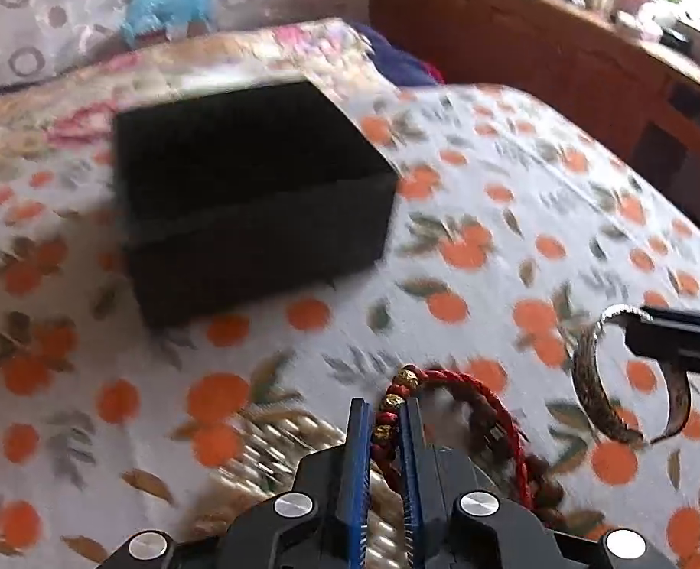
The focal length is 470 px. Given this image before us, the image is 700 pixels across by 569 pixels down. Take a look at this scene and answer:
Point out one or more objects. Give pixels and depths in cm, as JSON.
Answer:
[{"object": "orange-print bedspread", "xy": [4, 312], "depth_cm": 20.6}]

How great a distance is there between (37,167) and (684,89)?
54.77 inches

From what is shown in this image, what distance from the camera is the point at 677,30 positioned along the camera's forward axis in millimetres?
1140

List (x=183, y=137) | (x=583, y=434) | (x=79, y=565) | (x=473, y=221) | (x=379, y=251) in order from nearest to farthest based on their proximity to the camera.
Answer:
(x=79, y=565), (x=583, y=434), (x=379, y=251), (x=183, y=137), (x=473, y=221)

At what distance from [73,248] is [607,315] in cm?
27.7

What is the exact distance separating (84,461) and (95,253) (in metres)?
0.124

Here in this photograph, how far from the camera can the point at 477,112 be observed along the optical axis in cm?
40.4

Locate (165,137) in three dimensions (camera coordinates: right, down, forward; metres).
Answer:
(-0.113, -0.090, 0.262)

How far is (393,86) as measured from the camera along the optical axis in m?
1.119

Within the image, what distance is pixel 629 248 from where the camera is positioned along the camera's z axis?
0.953ft

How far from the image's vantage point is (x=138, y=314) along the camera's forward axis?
0.706 feet

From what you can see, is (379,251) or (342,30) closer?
(379,251)

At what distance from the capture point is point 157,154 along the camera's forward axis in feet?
0.869

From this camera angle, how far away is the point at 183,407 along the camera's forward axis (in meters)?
0.185

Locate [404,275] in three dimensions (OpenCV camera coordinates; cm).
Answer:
(2.9, -0.5, 25.0)

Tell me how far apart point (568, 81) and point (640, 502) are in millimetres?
1444

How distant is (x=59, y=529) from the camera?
0.140 metres
